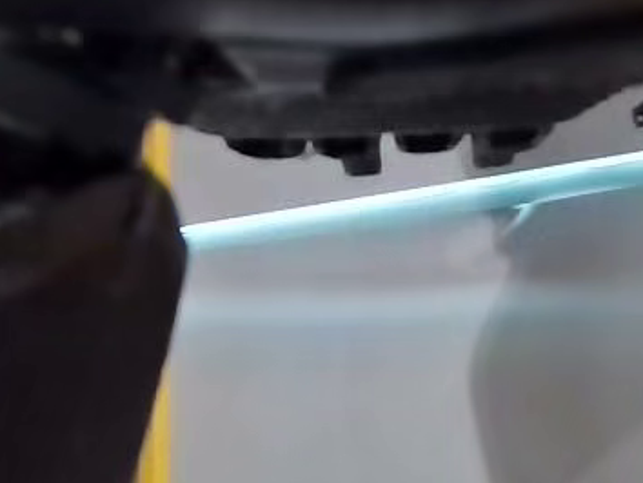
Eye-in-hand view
Prompt: Compute the depth of the surface at 191,108 in camera coordinates. (in centimeters)
Response: About 6.9cm.

Prompt: From where this photo was taken, how far away is the surface at 276,75? (in centimeters)
Response: 6.1cm or so.

Prompt: Length of the straight line joining the surface at 218,109 and the surface at 476,106? (in centimeters)
Response: It's about 3.2cm.

